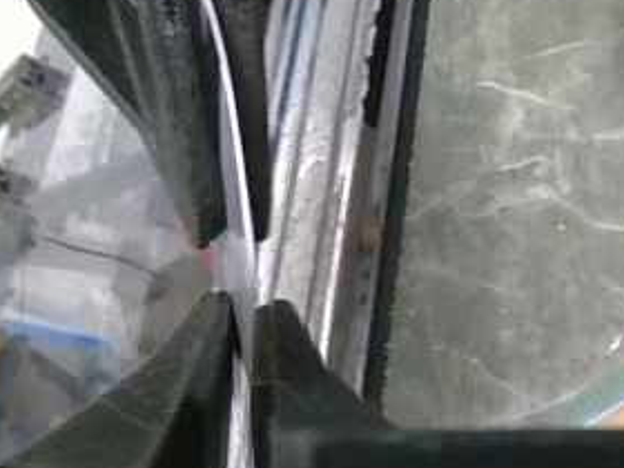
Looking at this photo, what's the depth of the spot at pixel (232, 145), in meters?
0.123 m.
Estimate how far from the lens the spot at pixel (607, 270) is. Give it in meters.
It's 0.253 m away.
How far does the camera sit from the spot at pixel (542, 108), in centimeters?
Roughly 29.7 cm.
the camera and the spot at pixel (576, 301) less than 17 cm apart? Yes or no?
no
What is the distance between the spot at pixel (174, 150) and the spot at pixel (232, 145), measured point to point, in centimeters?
Around 1.1 cm.
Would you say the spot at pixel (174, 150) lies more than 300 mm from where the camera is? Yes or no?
no
